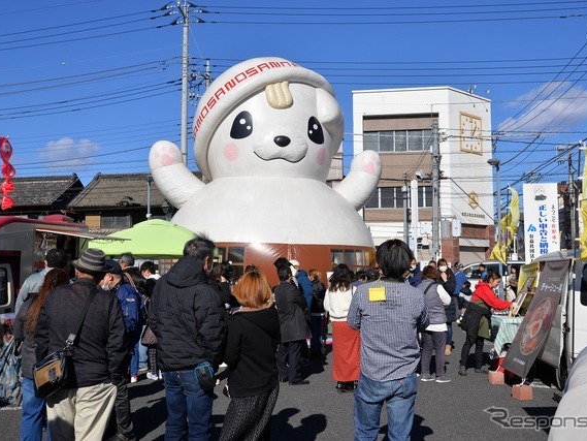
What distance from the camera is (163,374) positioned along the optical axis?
4514mm

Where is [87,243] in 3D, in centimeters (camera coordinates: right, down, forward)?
(-466, 51, 1354)

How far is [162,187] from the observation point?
1569 centimetres

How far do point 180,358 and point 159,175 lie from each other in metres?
11.8

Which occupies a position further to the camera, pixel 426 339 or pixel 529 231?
pixel 529 231

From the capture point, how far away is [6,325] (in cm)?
738

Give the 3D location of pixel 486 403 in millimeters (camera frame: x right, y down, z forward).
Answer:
(2334, 2210, 7304)

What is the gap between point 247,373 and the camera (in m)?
4.16

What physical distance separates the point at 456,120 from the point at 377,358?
3470 cm

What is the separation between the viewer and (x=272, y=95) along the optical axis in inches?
573

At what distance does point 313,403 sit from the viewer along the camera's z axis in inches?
285

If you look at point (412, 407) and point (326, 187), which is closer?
point (412, 407)

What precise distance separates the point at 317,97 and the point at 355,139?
72.2 ft

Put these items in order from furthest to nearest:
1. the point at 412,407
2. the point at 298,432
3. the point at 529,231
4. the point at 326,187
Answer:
the point at 326,187
the point at 529,231
the point at 298,432
the point at 412,407

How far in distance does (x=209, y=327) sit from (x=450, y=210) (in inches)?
1317

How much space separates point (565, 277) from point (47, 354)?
5709mm

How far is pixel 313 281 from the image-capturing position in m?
11.2

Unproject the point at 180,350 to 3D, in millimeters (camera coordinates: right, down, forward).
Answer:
(-817, 936, 4325)

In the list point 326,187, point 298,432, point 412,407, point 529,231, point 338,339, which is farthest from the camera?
point 326,187

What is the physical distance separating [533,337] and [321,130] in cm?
914

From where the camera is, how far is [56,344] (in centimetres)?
411

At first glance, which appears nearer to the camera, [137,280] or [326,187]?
[137,280]

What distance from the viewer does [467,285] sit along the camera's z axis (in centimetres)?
1272
